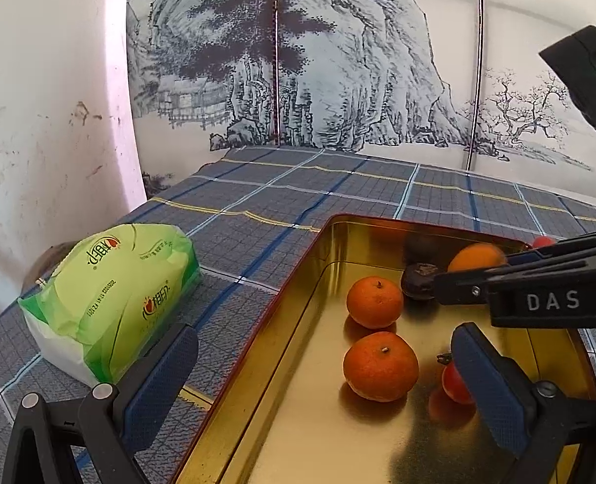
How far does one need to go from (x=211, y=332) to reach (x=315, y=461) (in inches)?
4.52

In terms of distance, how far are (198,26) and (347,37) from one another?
393 millimetres

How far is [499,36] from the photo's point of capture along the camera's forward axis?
1.549ft

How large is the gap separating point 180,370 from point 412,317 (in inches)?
6.85

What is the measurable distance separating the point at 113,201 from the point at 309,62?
2.497 feet

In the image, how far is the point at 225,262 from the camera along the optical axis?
0.28m

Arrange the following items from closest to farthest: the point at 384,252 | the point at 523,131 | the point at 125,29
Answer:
the point at 384,252 → the point at 523,131 → the point at 125,29

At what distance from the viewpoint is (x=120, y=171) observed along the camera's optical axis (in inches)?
35.41

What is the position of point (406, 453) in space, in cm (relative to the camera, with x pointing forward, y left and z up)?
(12.0, -5.3, -10.9)

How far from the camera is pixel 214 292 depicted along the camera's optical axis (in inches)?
9.56

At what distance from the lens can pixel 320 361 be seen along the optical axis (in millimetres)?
181

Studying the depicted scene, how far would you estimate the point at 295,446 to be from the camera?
0.429 ft

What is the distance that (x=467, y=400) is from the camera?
129 millimetres

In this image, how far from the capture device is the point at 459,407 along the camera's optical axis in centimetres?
13.8

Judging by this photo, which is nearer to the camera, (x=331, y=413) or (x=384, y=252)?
(x=331, y=413)

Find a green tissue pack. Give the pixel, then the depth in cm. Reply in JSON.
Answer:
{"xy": [115, 292], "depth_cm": 16.0}

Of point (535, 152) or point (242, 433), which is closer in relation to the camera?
point (242, 433)

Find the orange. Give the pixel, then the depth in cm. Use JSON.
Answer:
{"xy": [478, 256], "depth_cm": 14.9}

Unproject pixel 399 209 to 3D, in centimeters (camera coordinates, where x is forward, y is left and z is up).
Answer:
(37.7, -13.1, 4.2)
